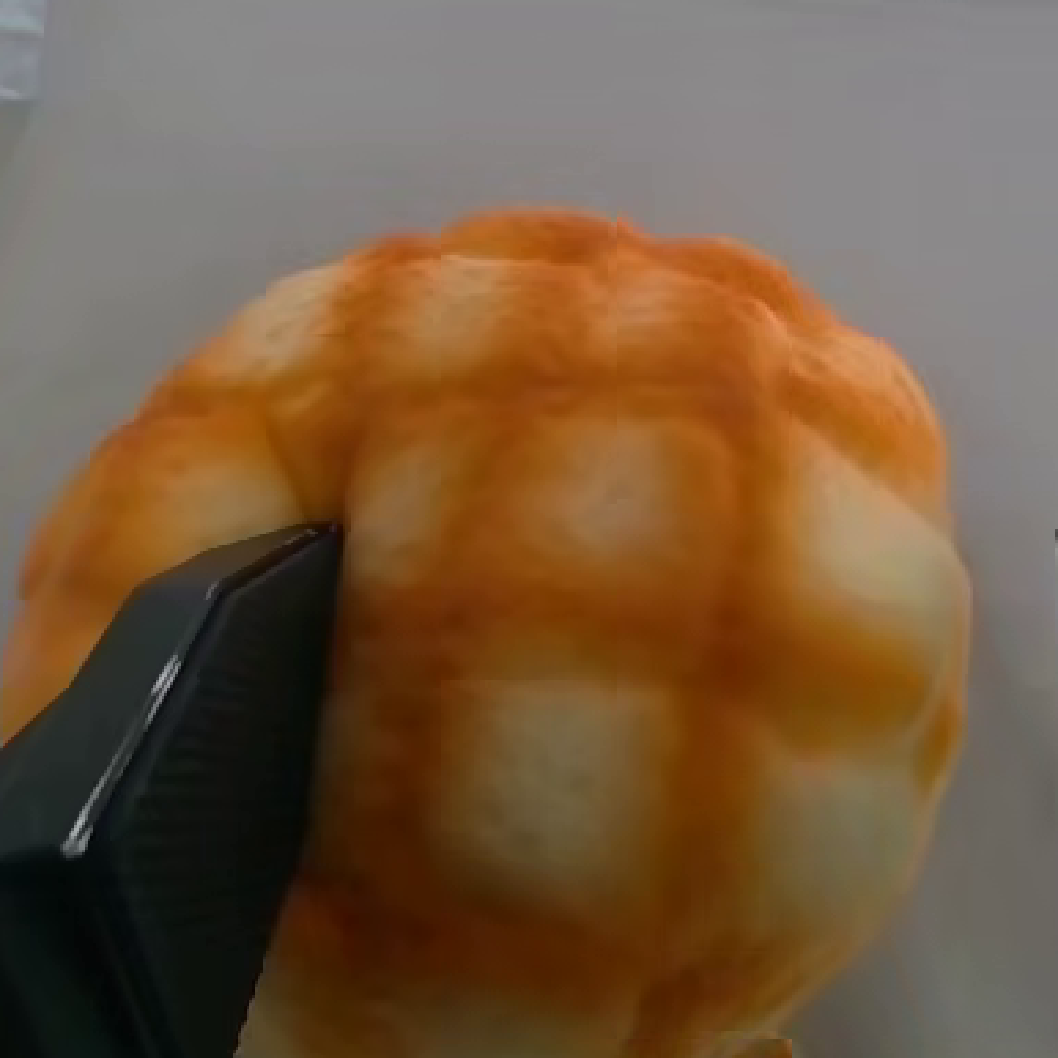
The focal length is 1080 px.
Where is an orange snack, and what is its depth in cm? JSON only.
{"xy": [535, 661], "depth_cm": 7.9}
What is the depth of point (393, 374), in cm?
9.3
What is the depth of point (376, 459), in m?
0.090
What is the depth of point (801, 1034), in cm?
9.3
